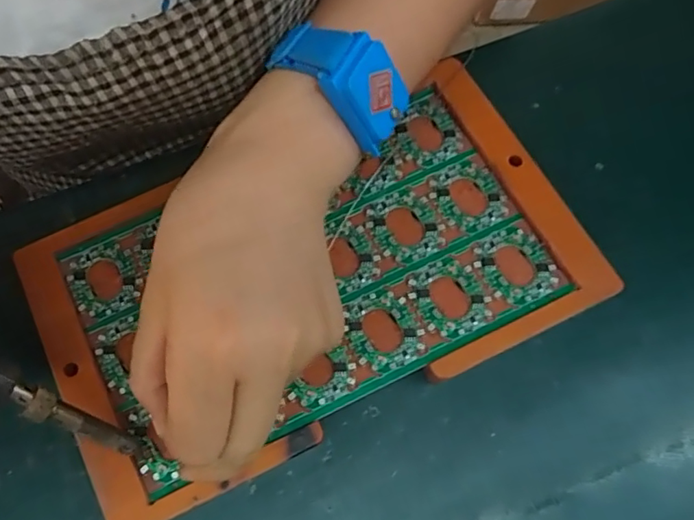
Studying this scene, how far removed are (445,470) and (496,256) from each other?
0.099 m

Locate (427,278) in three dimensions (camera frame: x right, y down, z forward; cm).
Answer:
(3.5, 0.9, 25.1)

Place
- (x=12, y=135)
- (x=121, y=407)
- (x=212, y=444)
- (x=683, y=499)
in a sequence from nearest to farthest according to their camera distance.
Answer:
1. (x=212, y=444)
2. (x=12, y=135)
3. (x=121, y=407)
4. (x=683, y=499)

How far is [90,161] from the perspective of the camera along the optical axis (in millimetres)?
247

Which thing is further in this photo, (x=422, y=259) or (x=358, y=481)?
(x=422, y=259)

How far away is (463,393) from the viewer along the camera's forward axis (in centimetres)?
24.5

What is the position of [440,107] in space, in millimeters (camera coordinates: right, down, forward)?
(45, -75, 284)

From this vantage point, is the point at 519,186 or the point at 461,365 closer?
the point at 461,365

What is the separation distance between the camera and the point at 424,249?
0.257 metres

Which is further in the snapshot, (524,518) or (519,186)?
(519,186)

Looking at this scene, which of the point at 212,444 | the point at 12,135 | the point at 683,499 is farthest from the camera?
the point at 683,499

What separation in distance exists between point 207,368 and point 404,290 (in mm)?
119

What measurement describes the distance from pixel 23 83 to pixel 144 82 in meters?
0.039

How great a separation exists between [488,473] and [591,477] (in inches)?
1.70

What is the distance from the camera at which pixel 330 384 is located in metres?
0.229

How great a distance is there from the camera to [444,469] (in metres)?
0.231

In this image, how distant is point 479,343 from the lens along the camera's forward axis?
0.787 ft

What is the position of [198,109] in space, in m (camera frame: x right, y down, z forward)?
(-0.061, -0.061, 0.217)

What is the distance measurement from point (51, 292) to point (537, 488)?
0.751 feet

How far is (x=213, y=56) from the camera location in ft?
0.620

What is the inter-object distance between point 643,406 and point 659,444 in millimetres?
16

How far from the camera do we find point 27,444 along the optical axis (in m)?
0.215

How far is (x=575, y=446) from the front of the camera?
0.791 ft
